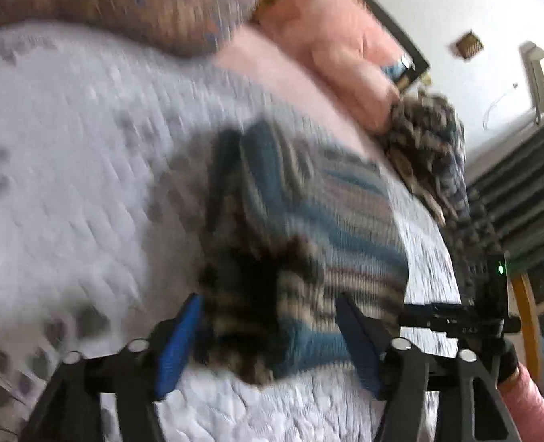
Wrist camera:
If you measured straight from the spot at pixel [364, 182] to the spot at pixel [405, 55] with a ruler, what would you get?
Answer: The direct distance between the spot at pixel [364, 182] and the spot at pixel [405, 55] works out to 171.4 cm.
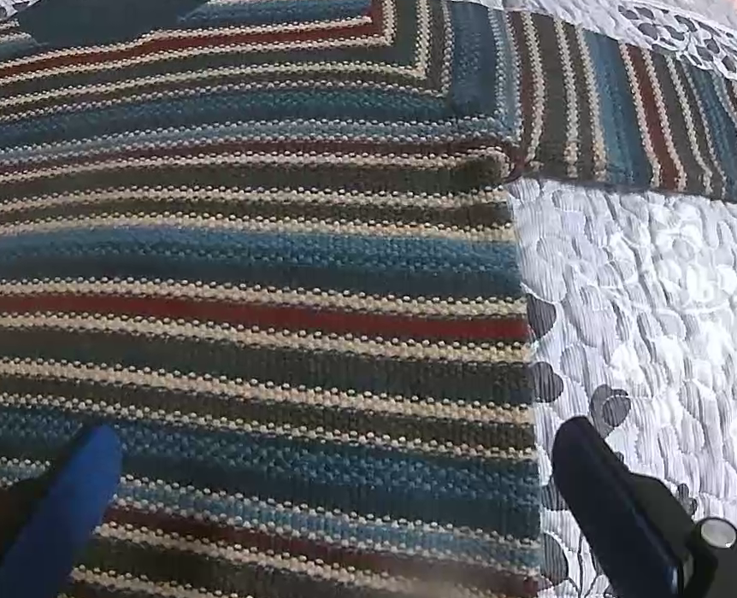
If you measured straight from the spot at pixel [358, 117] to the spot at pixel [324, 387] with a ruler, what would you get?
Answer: The direct distance between the spot at pixel [358, 117] and the spot at pixel [324, 387] works out to 15.7 cm.
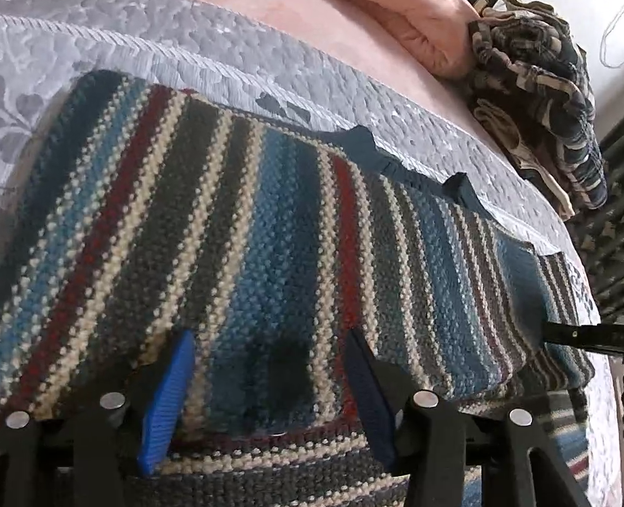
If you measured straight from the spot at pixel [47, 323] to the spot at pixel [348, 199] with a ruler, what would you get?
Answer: The direct distance between the spot at pixel [47, 323] and the spot at pixel [348, 199] works out to 15.0 cm.
